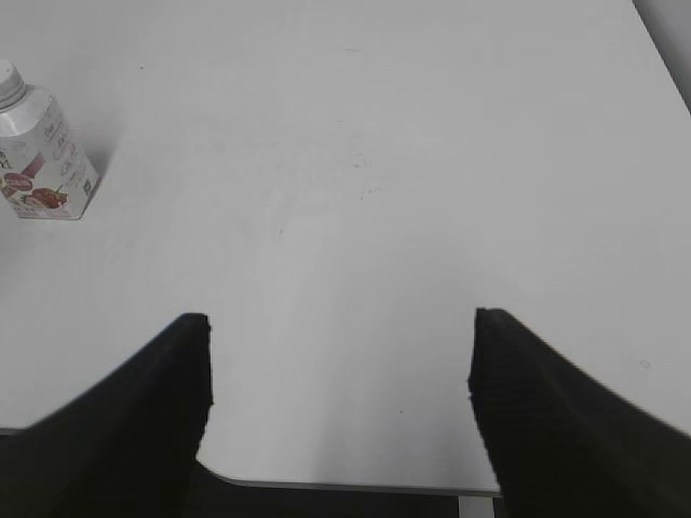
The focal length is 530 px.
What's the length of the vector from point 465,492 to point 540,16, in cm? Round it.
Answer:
52 centimetres
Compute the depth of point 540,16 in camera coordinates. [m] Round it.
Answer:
0.61 metres
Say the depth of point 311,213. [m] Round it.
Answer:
0.45 metres
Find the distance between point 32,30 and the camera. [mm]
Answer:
610 millimetres
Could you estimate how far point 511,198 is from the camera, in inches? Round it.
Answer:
18 inches
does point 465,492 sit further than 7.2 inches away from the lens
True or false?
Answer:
true
